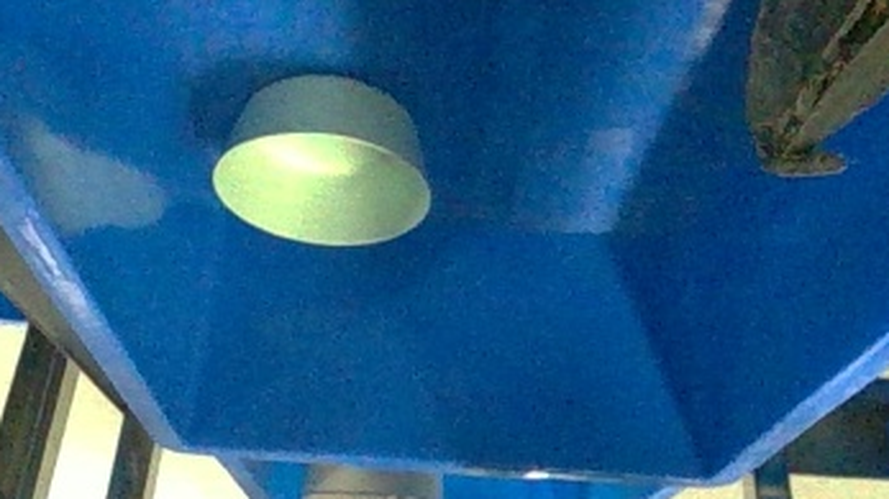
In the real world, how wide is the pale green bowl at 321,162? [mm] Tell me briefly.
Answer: Roughly 111 millimetres.
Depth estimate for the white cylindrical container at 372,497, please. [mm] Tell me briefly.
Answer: 934 millimetres, roughly.
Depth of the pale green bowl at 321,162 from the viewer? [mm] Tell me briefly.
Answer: 610 millimetres, roughly.
